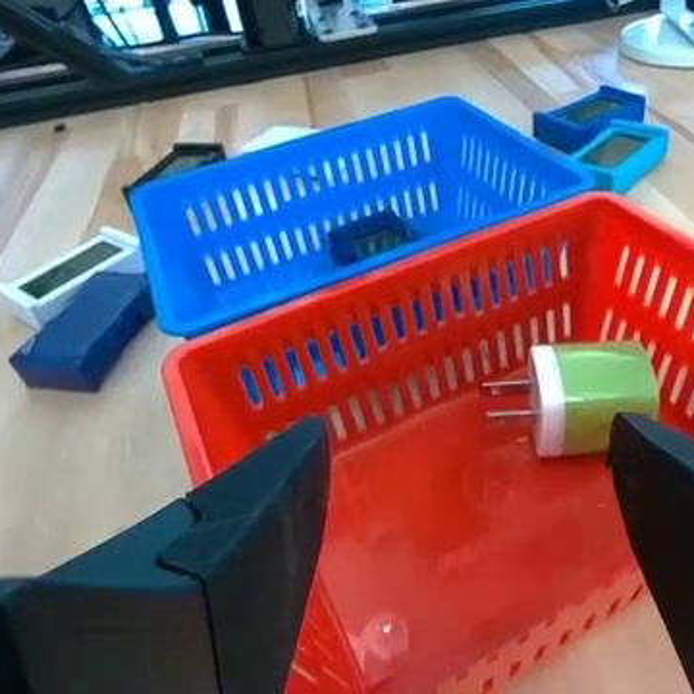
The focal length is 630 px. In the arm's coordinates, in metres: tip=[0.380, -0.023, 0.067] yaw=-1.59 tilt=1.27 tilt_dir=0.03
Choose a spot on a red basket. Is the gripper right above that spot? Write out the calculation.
Red basket: at (477, 560)
Spot straight below the gripper: (513, 655)
Error right in the image ~ -0.008 m
Error up in the image ~ 0.030 m
Image right, in the arm's axes = (cos(yaw), sin(yaw)) = (cos(-1.59), sin(-1.59)) = (-0.019, -1.000)
Image up, in the arm's axes = (-sin(yaw), cos(yaw)) = (1.000, -0.019)
Move = error right * image right + error up * image up = -0.008 * (-0.019, -1.000) + 0.030 * (1.000, -0.019) = (0.030, 0.007) m
Goal = tip + move = (0.380, -0.023) + (0.030, 0.007) = (0.410, -0.016) m
Length of the move = sqrt(0.030**2 + 0.007**2) = 0.031 m
Lined up (within 0.02 m)? 0.031 >= 0.02, so no
